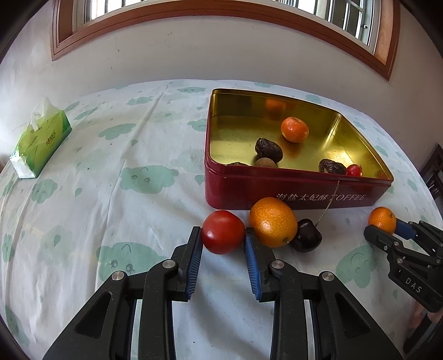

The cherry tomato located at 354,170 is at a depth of 175 mm.
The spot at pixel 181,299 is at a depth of 65 mm.
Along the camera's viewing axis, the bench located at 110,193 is 150 mm out.
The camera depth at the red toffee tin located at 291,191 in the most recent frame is 133 mm.
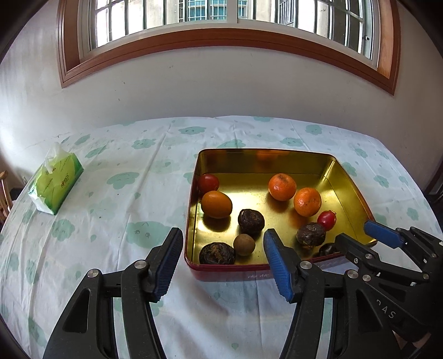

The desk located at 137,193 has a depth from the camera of 253 mm.
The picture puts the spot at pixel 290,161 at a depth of 280 mm.
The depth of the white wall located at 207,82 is 498 mm.
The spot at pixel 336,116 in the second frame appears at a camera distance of 548 mm.
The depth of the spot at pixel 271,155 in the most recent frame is 272 mm.
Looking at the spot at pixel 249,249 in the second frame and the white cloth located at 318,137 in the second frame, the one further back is the white cloth located at 318,137 in the second frame.
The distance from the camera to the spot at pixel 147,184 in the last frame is 269 mm.
